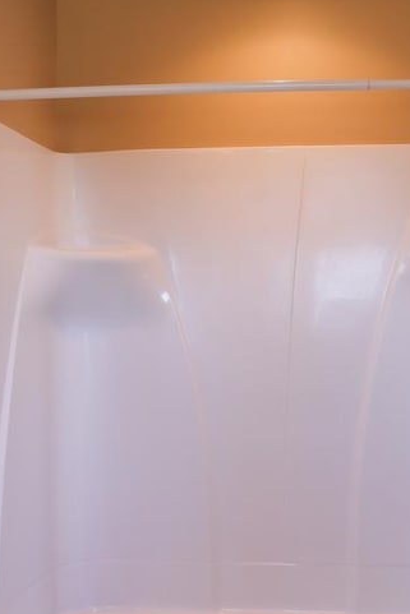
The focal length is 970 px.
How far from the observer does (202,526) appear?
3.18m

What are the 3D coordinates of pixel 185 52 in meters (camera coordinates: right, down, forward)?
(-0.06, -0.83, 3.27)

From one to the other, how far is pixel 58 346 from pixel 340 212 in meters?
1.03

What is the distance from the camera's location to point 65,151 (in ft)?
11.1

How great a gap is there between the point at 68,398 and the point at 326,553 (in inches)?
39.4

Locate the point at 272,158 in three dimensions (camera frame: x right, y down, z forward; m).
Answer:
(0.22, -0.47, 3.16)

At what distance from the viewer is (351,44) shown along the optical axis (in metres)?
3.19

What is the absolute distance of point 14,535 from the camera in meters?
2.82

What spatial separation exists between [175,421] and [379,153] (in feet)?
3.58

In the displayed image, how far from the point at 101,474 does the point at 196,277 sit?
28.8 inches

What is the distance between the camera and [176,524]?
10.5 ft

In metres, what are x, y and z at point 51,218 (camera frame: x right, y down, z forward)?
(-0.50, -0.28, 3.20)

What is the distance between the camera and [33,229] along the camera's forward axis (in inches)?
120

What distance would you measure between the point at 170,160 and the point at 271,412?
34.9 inches

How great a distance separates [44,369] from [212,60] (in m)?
1.15

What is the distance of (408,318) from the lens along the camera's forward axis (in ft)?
10.2

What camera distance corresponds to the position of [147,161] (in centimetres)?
321

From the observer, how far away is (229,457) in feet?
10.4
